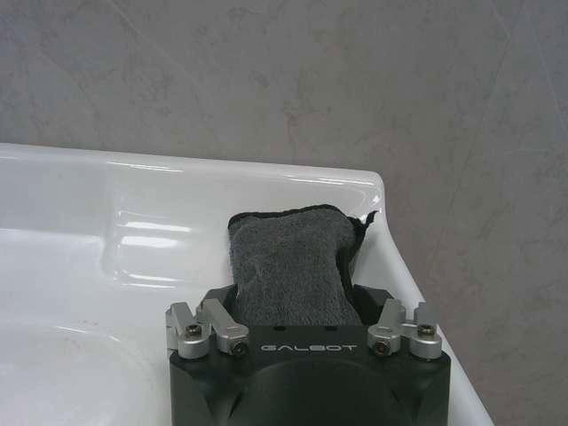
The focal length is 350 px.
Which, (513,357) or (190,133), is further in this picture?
(513,357)

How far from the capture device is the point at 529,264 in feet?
1.162

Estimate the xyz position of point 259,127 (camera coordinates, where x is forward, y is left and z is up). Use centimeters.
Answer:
(28.0, 1.5, 7.1)

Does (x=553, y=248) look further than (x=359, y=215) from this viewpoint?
Yes

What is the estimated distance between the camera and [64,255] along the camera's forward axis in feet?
0.895

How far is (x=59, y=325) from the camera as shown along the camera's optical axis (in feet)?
0.719

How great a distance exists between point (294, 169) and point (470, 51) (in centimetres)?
16.0

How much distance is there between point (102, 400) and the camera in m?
0.195

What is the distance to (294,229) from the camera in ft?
0.735

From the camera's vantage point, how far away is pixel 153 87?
0.263 meters

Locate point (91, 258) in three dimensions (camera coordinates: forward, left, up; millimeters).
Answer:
(271, 146, -34)

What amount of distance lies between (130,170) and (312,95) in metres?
0.155

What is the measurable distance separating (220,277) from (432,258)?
219mm

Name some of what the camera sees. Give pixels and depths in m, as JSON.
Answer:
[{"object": "towel", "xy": [293, 263], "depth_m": 0.201}]

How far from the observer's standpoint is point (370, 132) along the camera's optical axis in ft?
0.935

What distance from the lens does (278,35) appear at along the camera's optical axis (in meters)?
0.249

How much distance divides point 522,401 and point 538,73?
421mm

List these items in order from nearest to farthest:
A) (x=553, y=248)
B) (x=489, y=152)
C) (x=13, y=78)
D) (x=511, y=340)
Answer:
1. (x=13, y=78)
2. (x=489, y=152)
3. (x=553, y=248)
4. (x=511, y=340)
